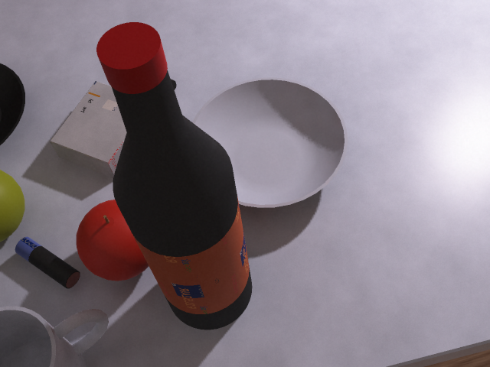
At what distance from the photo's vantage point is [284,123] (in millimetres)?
613

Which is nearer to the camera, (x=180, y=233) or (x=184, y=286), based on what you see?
(x=180, y=233)

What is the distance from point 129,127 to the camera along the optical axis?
30.9cm

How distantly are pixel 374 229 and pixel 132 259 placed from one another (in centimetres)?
22.1

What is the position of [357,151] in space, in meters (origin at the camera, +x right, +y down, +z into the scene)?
(0.112, -0.032, 0.595)

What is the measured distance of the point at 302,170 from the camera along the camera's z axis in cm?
58.3

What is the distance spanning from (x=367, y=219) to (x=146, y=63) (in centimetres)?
33.9

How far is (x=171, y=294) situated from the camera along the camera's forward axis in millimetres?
455

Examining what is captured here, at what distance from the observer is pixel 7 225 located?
0.538 m

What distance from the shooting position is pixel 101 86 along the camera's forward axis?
626mm

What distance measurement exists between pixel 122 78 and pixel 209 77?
1.298 feet

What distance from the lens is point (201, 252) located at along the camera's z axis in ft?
1.260

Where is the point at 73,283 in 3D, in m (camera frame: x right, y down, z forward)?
(-0.155, 0.090, 0.538)

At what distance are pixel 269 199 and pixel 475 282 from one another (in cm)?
19.6

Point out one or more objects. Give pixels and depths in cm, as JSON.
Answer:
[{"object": "bottle", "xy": [174, 186], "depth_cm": 33.5}, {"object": "mug", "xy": [34, 339], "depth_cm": 51.1}]

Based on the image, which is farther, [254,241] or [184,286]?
[254,241]

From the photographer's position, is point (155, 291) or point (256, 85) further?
point (256, 85)

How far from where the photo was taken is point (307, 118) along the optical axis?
0.604m
